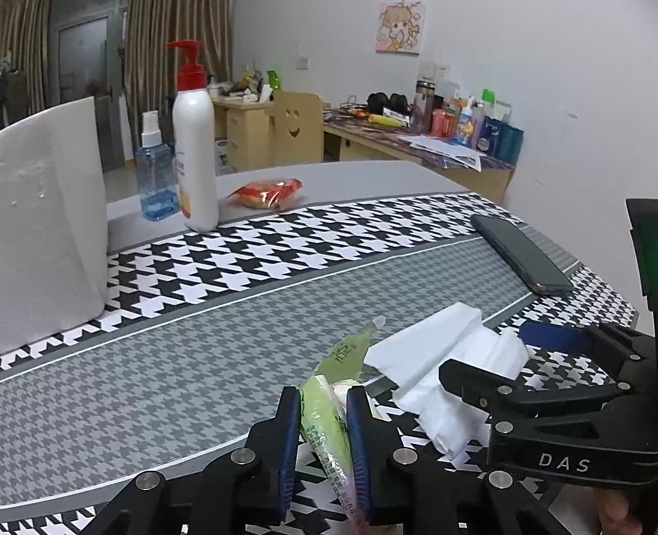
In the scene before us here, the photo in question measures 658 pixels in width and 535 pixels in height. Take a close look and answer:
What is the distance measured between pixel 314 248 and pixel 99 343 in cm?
20.4

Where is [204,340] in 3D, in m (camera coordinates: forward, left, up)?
(0.192, 0.082, -0.046)

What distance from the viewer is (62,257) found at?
155 mm

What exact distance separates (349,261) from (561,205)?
103.7 cm

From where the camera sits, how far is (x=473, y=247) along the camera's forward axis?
345 millimetres

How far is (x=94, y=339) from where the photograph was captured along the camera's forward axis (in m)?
0.177

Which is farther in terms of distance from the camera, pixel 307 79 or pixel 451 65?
pixel 307 79

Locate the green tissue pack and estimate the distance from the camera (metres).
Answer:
(328, 414), 0.109 metres

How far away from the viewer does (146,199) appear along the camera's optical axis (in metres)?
0.318

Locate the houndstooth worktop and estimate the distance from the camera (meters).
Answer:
(197,327), 0.201 meters

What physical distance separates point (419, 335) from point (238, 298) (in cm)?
13.3

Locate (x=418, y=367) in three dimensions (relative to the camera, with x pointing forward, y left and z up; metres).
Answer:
(0.179, -0.055, -0.059)

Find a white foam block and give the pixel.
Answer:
[13,244]

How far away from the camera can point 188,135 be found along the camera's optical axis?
250 mm

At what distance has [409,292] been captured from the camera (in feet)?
0.842

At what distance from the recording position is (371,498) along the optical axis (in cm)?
5.9

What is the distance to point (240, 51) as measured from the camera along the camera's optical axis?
2.695 m

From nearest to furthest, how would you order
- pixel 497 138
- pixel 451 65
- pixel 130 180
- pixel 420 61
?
pixel 497 138
pixel 451 65
pixel 420 61
pixel 130 180

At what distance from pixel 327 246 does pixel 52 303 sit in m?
0.247

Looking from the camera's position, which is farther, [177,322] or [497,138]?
[497,138]
